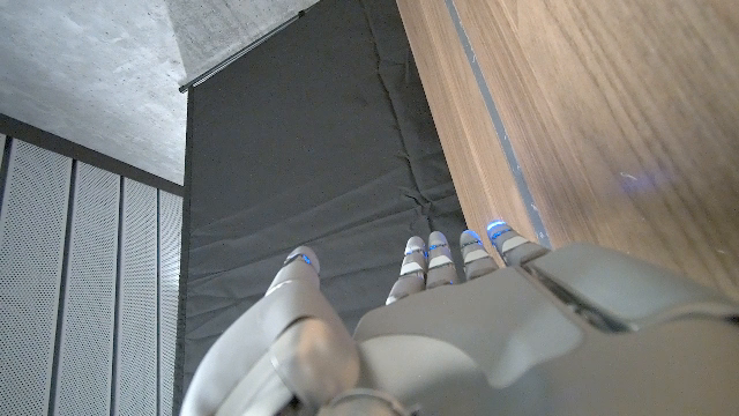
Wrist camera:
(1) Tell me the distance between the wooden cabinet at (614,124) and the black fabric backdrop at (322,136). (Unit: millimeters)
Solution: 706 millimeters
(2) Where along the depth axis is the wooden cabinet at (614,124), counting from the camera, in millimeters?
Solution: 121 millimeters
